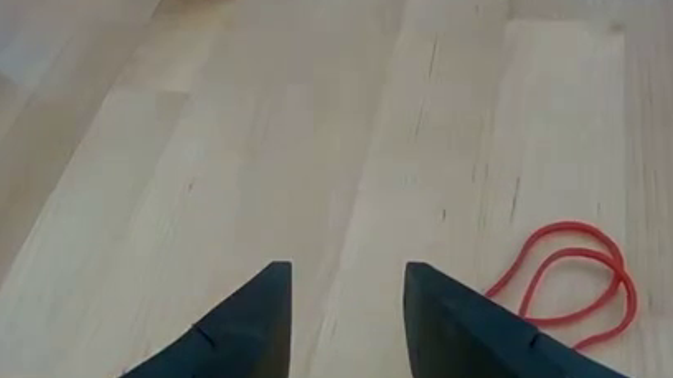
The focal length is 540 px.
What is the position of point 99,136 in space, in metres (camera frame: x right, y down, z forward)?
(-0.113, -0.025, 0.246)

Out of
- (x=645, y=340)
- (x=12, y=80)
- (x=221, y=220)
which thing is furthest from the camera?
(x=12, y=80)

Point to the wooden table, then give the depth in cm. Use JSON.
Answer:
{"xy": [304, 96], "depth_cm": 24.0}

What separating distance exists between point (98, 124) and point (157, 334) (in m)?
0.116

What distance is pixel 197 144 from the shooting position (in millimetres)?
234

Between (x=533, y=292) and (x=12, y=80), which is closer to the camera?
(x=533, y=292)

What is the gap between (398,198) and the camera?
20.4cm

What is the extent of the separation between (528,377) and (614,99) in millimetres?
180

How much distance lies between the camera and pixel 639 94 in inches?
8.46

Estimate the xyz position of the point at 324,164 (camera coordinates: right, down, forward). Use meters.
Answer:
(-0.006, -0.010, 0.218)

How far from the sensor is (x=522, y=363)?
0.070 meters

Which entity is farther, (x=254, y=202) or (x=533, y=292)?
(x=254, y=202)

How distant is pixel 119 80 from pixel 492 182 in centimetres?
18.7

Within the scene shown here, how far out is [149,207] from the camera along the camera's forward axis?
0.219m

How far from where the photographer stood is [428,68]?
23.8 cm

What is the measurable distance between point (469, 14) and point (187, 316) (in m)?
0.182

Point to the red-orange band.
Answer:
(571,284)

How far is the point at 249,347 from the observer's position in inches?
2.84

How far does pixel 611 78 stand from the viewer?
0.726ft
